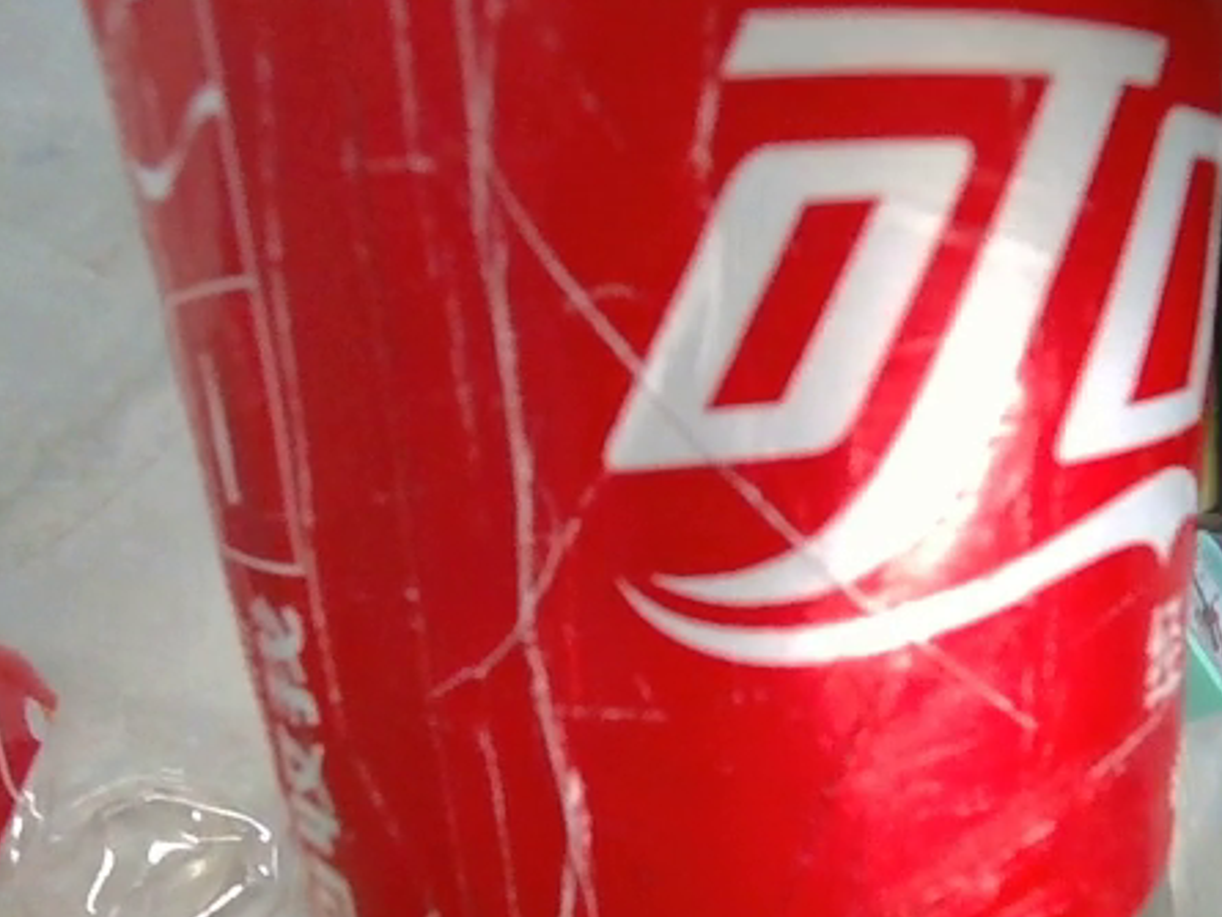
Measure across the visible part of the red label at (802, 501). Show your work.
Actual span ≈ 5.2 cm
Opposite edges: (212, 501), (1195, 501)
Apparent span = 1195 - 212 = 983 px
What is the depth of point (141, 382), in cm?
26.6
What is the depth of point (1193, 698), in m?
0.438
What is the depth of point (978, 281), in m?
0.047
